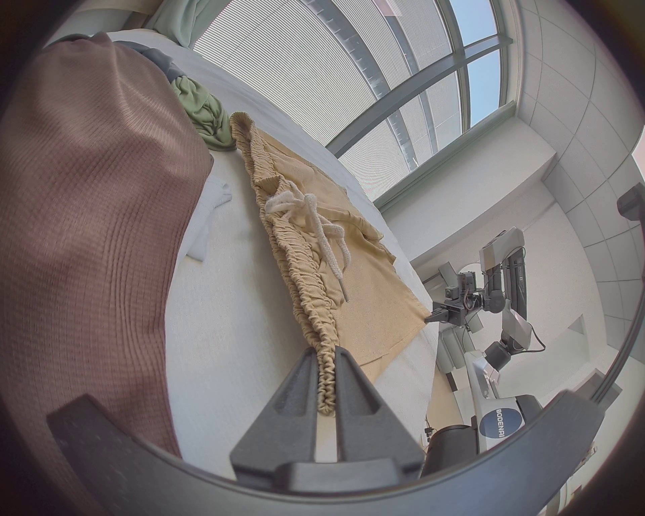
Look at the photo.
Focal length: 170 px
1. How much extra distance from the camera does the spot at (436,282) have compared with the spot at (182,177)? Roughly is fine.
2.2 metres
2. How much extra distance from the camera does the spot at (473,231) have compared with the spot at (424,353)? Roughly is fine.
1.7 metres
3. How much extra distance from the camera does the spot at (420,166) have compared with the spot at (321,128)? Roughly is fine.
0.6 metres
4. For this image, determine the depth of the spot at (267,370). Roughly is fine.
0.1 metres
